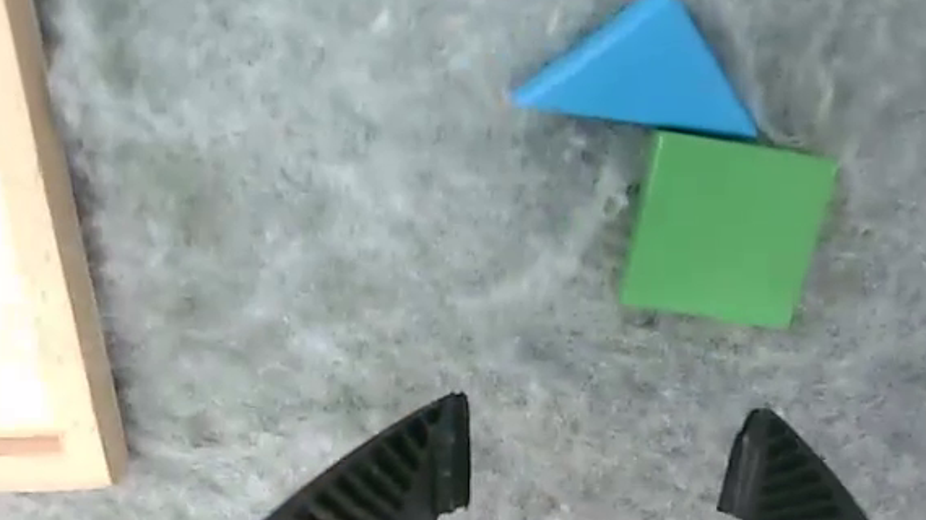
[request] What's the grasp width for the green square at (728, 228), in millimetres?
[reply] about 36 mm
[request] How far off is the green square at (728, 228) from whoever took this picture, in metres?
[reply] about 0.149 m
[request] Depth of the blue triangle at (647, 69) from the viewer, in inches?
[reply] about 5.5 in
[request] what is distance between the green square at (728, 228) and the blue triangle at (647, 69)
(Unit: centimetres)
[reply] about 3.6 cm
